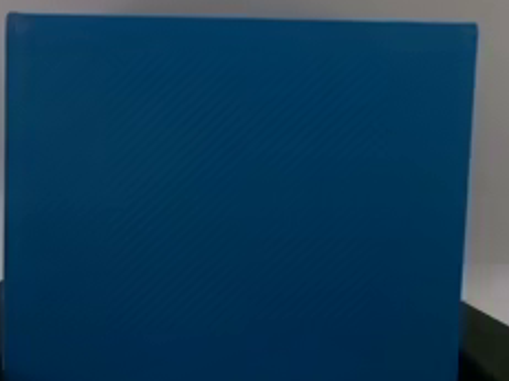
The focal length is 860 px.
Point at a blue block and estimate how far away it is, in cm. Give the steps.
Position in the image: (241, 190)
Endpoints: (4, 350), (456, 355)
Size in pixels = √((456 - 4)² + (355 - 350)²) = 452 px
Real size ≈ 4.1 cm
Depth = focal length · real size / size in pixels = 860 · 4.1 / 452 = 7.8 cm
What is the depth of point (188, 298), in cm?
7.8
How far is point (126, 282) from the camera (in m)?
0.078
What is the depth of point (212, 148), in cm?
7.7
